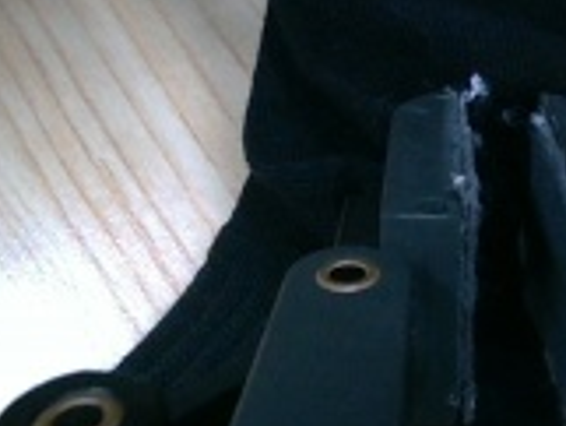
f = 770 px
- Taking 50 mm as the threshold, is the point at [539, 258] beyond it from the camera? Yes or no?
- Yes.
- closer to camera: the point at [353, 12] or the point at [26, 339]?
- The point at [353, 12].
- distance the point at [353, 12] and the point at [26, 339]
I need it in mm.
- Approximately 74 mm.
